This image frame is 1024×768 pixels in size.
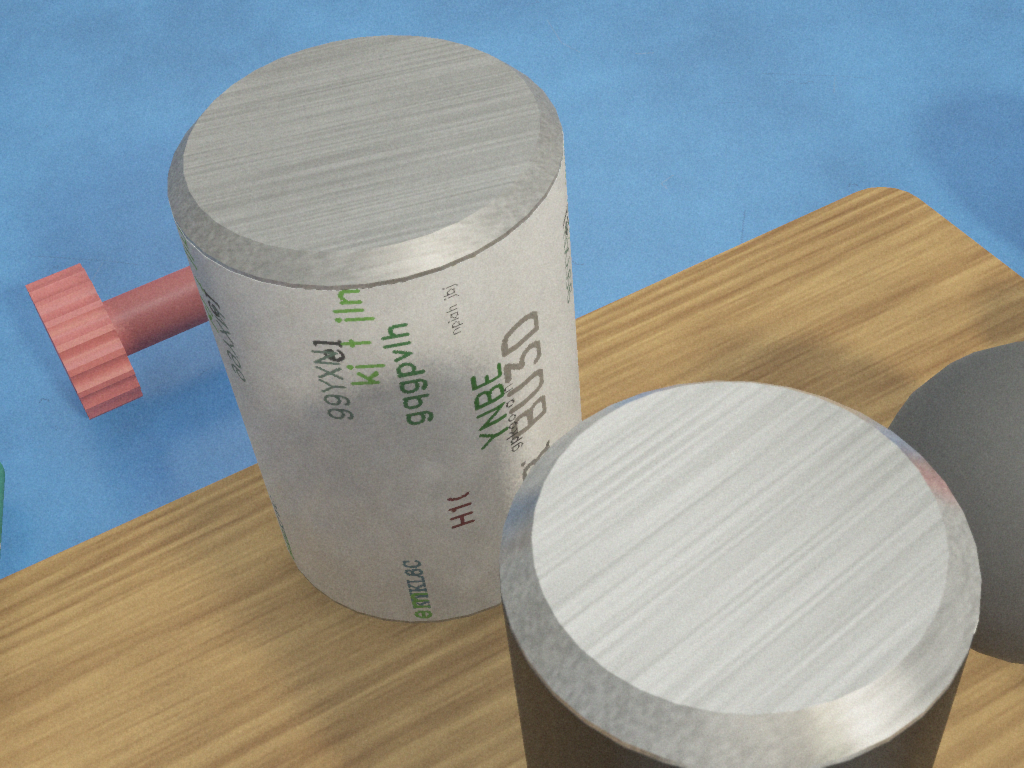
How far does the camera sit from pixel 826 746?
5.11 inches

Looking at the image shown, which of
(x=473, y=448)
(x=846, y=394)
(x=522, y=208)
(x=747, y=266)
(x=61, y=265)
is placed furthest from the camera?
(x=61, y=265)

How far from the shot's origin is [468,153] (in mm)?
236

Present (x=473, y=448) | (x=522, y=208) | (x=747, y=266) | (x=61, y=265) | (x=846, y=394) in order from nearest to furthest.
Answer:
(x=522, y=208) < (x=473, y=448) < (x=846, y=394) < (x=747, y=266) < (x=61, y=265)

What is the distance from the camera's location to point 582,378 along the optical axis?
1.140 ft

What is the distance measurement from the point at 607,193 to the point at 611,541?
266 mm

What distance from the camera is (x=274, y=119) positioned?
24.8cm

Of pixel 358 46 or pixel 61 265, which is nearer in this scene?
pixel 358 46

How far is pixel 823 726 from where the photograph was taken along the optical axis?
0.130 meters

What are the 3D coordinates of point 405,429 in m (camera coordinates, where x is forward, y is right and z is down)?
(0.247, -0.020, 0.009)

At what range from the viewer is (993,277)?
14.21 inches

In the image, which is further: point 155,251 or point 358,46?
point 155,251

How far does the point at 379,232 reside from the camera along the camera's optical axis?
223 mm

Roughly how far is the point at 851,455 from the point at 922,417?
116 mm

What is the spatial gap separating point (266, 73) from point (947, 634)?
6.98 inches

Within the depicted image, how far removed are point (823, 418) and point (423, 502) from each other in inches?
4.83

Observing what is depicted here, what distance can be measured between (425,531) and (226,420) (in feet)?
0.325

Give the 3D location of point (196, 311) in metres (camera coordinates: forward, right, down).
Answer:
(0.348, -0.083, -0.019)

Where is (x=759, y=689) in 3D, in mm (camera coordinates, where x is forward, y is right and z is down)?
(131, 25, 30)

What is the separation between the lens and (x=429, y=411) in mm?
245

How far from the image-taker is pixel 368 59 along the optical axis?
0.852ft

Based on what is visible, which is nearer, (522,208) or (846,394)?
(522,208)

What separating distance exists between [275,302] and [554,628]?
10.6 cm
